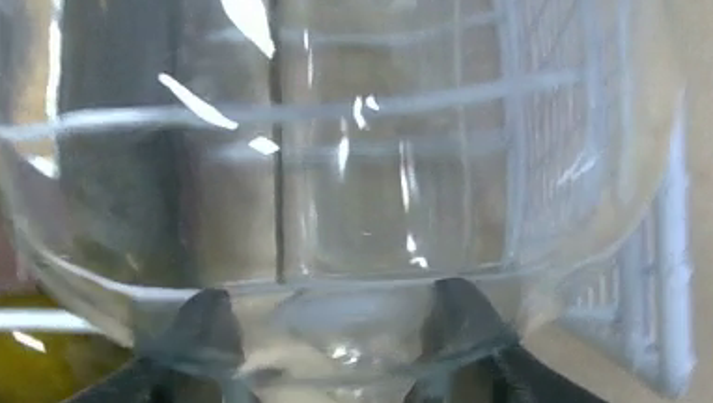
Q: How much distance separates the camera from the spot at pixel (232,71)? No need to be exact.
A: Approximately 10 cm.
Q: The spot at pixel (239,172) is how far from the spot at pixel (81,383)? No need to be exact.
A: Approximately 13 cm.
Q: Tell me how far into the scene the spot at pixel (269,96) sits, measured from the camera. No need to be exact.
A: Approximately 10 cm.
Q: Depth to the spot at pixel (249,34), please. No need to be exact.
A: Approximately 10 cm.
Q: I'm trying to tell which is farther from the camera, the spot at pixel (687,73) or the spot at pixel (239,172).
A: The spot at pixel (687,73).
Q: The spot at pixel (81,383) is how far from the camera? No need to be exact.
A: Approximately 21 cm.
Q: How far from the camera would you say the spot at pixel (176,232) is? No need to be exact.
A: Approximately 10 cm.
